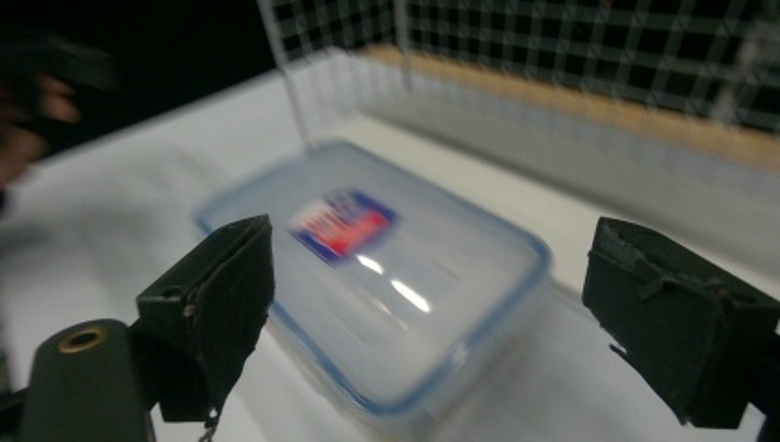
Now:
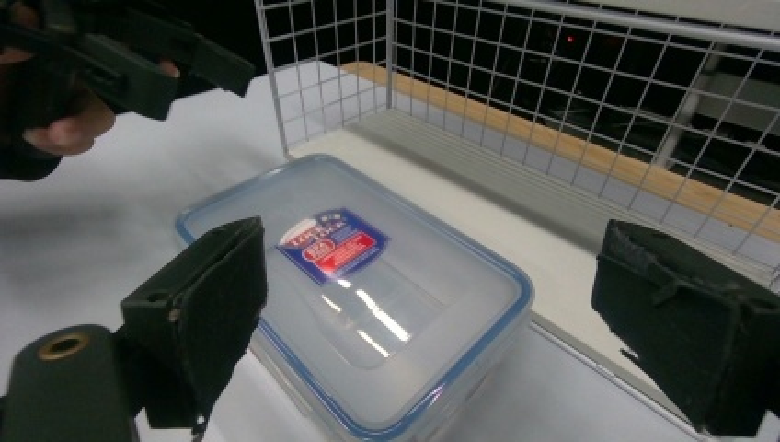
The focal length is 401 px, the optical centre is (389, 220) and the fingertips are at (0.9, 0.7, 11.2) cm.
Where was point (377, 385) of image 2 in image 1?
[390, 361]
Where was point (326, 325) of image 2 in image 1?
[338, 304]
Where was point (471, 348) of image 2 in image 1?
[486, 320]
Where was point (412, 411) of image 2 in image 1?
[424, 385]
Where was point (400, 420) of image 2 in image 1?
[411, 395]
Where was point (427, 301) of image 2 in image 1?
[442, 274]
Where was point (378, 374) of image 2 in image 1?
[390, 351]
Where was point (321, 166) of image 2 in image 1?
[335, 152]
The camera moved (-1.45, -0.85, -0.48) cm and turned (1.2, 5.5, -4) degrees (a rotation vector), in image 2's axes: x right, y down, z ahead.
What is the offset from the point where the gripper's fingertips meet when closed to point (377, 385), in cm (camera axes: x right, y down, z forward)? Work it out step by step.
Same point in image 1: (390, 361)
Lens distortion: small
Corrected for the turn = (390, 361) rotated by (-1.2, -5.5, 4) degrees = (341, 370)
Parallax in x = 341 - 377 = -36 px
Pixels from centre = 341 - 389 = -48 px
Depth = (focal length · move right - pixels from centre · move ahead) / parallax = (401 · (-1.45) - (-48) · (-0.48)) / (-36) = (-581.45 - 23.04) / (-36) = -604.49 / (-36) = 16.8 cm
Right of the camera = (x - centre x) · depth / focal length = (377 - 389) · 16.8 / 401 = -0.5 cm
Down from the camera = (y - centre y) · depth / focal length = (385 - 220) · 16.8 / 401 = 6.9 cm
From the fingertips = (right, down, depth) - fingertips = (-0.5, 6.9, 16.8) - (0.9, 0.7, 11.2) = (-1.4, 6.2, 5.6) cm
Between the fingers? no
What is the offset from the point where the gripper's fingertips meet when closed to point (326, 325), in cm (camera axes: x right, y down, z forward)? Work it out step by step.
Same point in image 1: (338, 304)
Lens distortion: small
Corrected for the turn = (338, 304) rotated by (-1.2, -5.5, 4) degrees = (292, 309)
Parallax in x = 292 - 326 = -34 px
Pixels from centre = 292 - 389 = -97 px
Depth = (focal length · move right - pixels from centre · move ahead) / parallax = (401 · (-1.45) - (-97) · (-0.48)) / (-34) = (-581.45 - 46.56) / (-34) = -628.01 / (-34) = 18.5 cm
Right of the camera = (x - centre x) · depth / focal length = (326 - 389) · 18.5 / 401 = -2.9 cm
Down from the camera = (y - centre y) · depth / focal length = (325 - 220) · 18.5 / 401 = 4.8 cm
From the fingertips = (right, down, depth) - fingertips = (-2.9, 4.8, 18.5) - (0.9, 0.7, 11.2) = (-3.8, 4.1, 7.3) cm
Between the fingers? no
